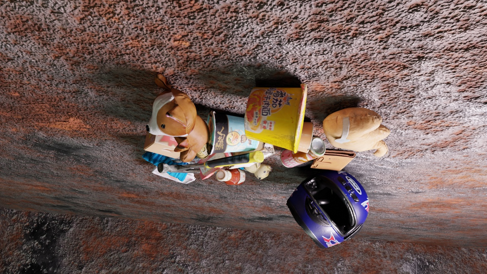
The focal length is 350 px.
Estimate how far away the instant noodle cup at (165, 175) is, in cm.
123.0
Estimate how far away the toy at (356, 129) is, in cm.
83.1
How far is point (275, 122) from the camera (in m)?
0.668
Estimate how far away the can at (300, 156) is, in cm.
100.4
